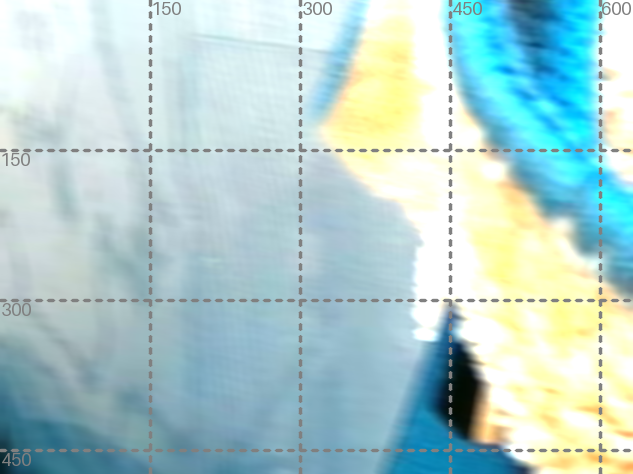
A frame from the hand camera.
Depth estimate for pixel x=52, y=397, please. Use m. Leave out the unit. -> 0.566
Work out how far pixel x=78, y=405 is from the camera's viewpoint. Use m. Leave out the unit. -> 0.564
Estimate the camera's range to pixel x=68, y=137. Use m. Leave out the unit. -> 0.497
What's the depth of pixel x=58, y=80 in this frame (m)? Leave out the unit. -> 0.485
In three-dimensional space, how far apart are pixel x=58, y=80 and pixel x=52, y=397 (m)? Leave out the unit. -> 0.173
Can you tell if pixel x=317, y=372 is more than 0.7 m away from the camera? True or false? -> false
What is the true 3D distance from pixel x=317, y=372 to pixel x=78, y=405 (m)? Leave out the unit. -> 0.130
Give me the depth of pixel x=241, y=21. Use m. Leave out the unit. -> 0.449
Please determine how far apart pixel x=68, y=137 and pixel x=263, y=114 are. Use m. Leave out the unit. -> 0.094
